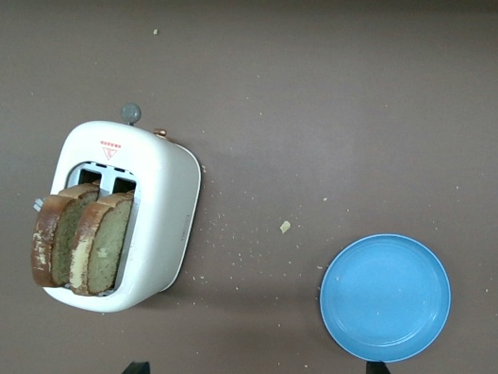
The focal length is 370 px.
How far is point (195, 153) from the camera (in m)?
0.570
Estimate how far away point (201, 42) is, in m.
0.560
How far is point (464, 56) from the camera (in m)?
0.551
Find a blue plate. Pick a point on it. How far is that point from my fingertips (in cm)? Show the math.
Where the fingertips would meet: pixel (259, 368), depth: about 16.4 cm
Blue plate: pixel (385, 299), depth: about 57.0 cm
Forward = object depth - fingertip depth = 57.0 - 16.4 = 40.6 cm
Right of the fingertips: about 17.1 cm
Down from the fingertips: about 4.6 cm
Distance = sqrt(forward^2 + right^2 + down^2) = sqrt(40.6^2 + 17.1^2 + 4.6^2) = 44.3 cm
